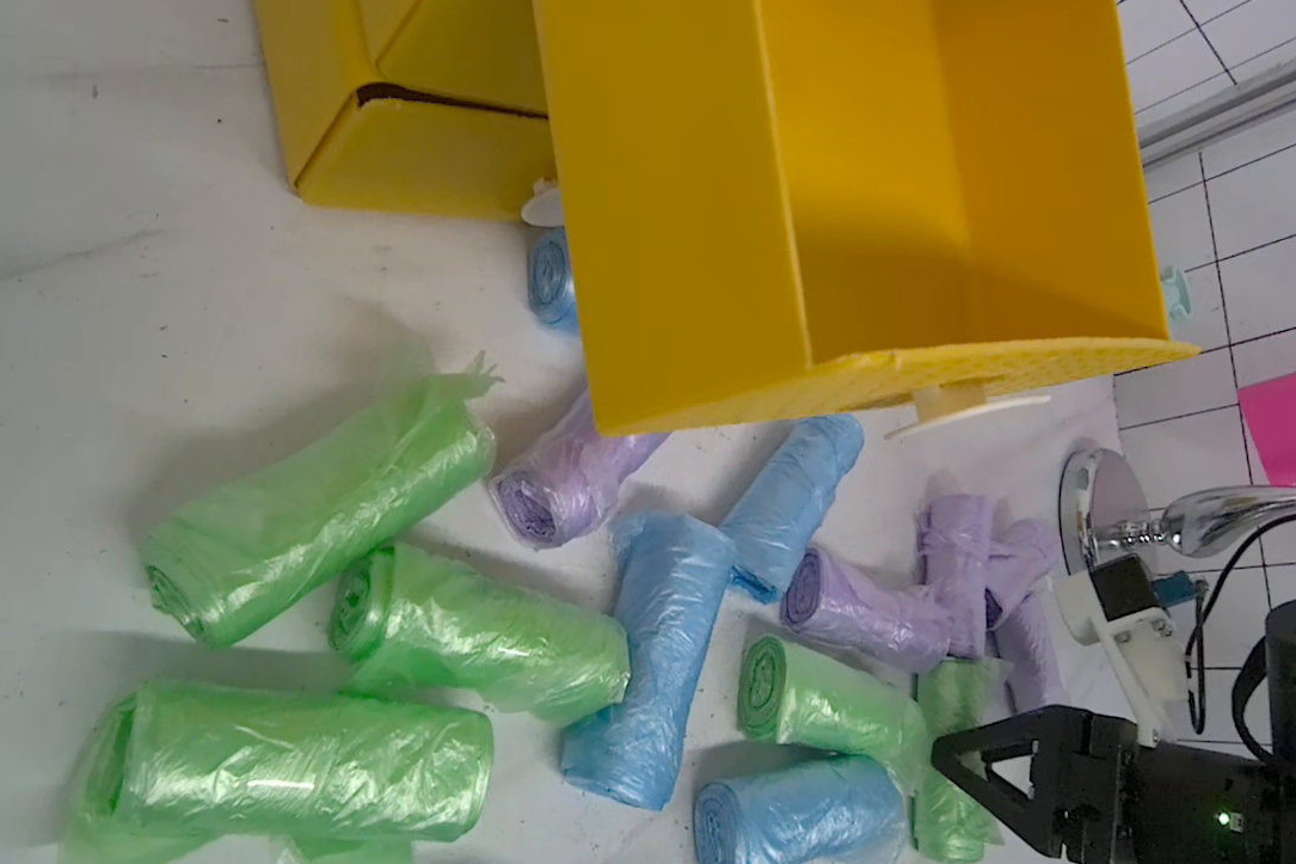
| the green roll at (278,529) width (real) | 3.5 cm. |
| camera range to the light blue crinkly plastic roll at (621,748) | 30.1 cm. |
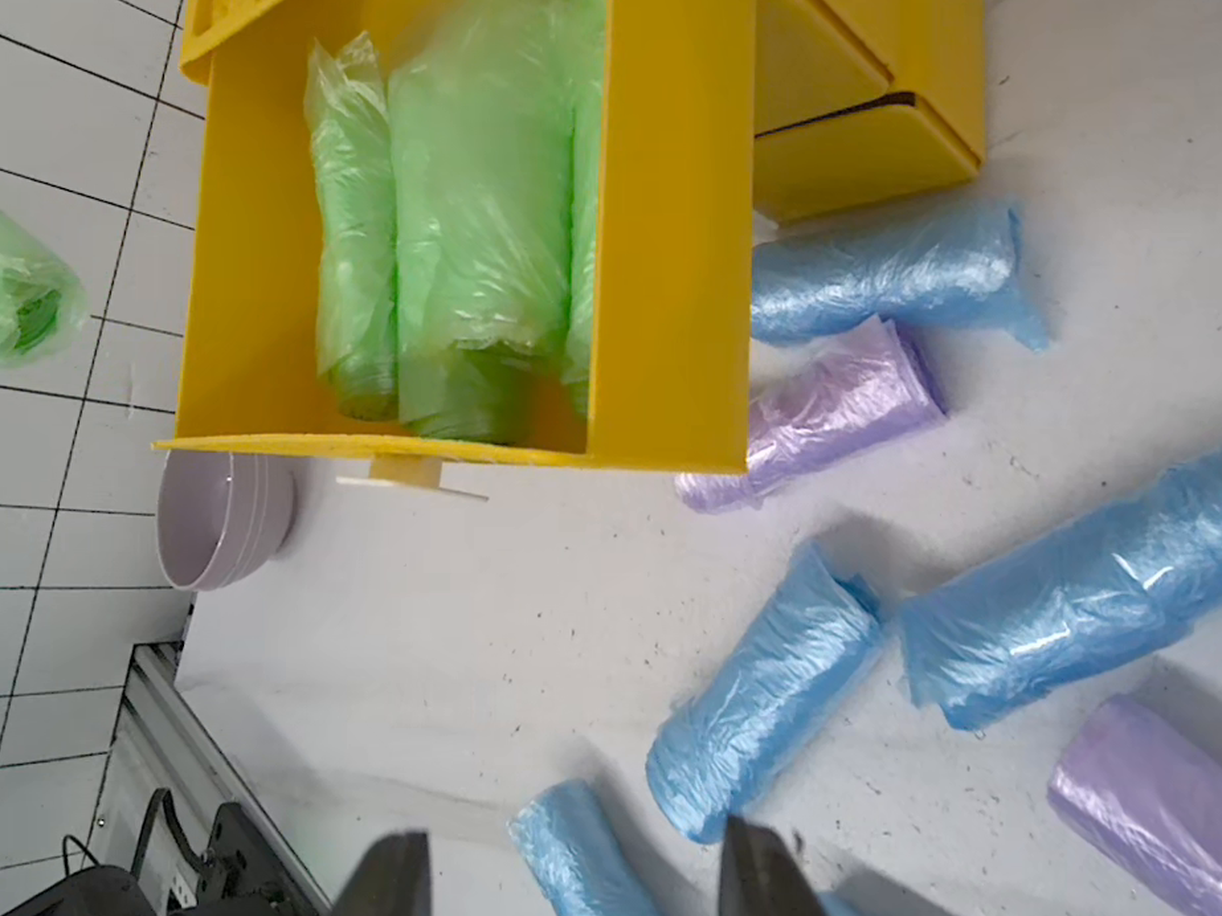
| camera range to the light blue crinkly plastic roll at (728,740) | 32.7 cm. |
